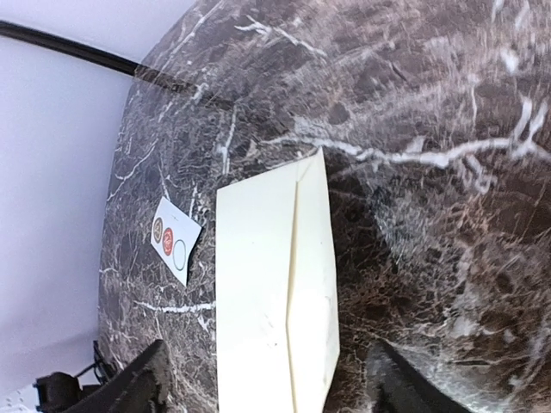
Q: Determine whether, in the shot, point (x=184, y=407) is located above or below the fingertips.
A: below
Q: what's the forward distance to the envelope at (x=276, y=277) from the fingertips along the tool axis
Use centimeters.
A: around 9.6 cm
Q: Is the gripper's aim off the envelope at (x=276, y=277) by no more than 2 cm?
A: no
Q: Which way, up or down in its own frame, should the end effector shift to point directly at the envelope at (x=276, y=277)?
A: down
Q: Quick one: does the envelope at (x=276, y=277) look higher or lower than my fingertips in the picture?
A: higher
